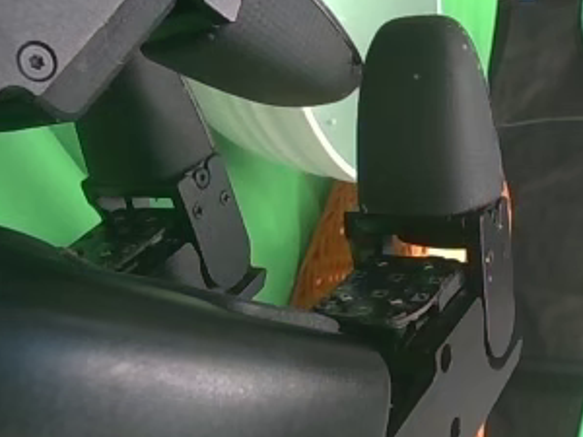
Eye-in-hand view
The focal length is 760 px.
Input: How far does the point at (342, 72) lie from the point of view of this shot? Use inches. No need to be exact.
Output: 6
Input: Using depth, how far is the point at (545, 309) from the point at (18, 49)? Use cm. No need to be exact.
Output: 107
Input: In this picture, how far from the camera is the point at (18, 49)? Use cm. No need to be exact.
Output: 10
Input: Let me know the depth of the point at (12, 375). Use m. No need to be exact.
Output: 0.07
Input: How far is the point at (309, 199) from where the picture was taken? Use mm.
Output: 478
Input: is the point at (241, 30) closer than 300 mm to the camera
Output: Yes
